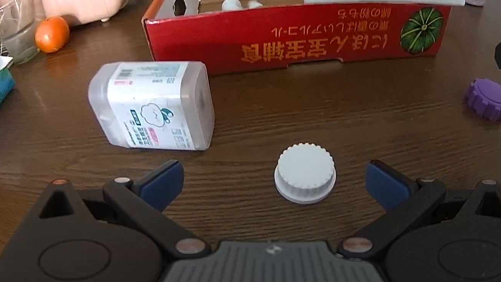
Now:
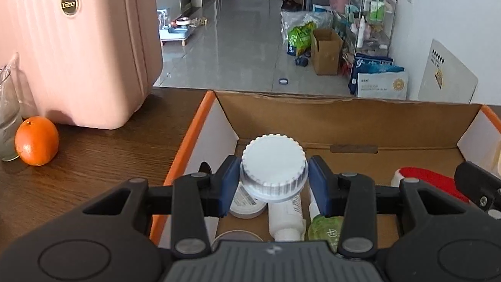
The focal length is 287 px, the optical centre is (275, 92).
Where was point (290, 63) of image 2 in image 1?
hidden
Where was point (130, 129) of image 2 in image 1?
[120, 20]
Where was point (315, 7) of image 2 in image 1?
out of view
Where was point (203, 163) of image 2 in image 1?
out of view
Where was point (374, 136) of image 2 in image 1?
out of view
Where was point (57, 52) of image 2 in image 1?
out of view
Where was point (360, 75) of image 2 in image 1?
hidden
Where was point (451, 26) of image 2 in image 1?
out of view
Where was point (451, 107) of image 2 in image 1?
out of view
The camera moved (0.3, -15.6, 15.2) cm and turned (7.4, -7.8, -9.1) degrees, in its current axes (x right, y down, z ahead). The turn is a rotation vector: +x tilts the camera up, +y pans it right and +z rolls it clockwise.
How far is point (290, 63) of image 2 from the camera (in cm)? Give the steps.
Same point in image 1: hidden, so can't triangulate
Depth by eye ≈ 235.8 cm
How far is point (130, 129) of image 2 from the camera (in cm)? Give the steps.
Same point in image 1: (120, 20)
Lens distortion: too large to triangulate
Depth by eye ≈ 34.0 cm
